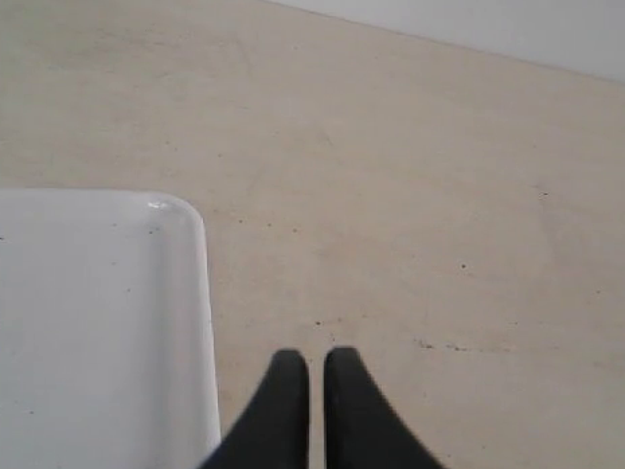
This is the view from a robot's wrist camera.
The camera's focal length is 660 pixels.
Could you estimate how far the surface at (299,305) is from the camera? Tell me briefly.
Approximately 35.2 centimetres.

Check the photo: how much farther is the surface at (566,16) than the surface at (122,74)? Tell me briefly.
12.0 centimetres.

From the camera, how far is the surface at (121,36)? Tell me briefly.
Close to 54.5 centimetres.

